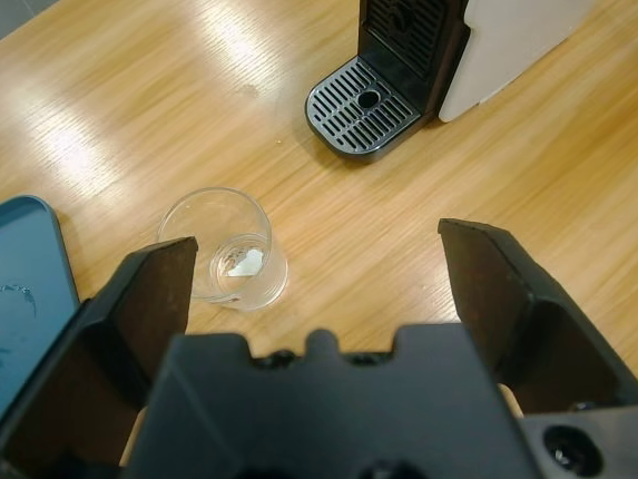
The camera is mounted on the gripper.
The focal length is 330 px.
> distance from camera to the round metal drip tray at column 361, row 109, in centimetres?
28.7 centimetres
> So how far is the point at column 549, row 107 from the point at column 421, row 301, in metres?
0.216 metres
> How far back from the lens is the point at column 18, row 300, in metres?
0.277 metres
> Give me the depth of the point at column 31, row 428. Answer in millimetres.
54 millimetres
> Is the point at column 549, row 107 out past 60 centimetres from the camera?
no
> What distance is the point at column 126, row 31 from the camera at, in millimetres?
370 millimetres
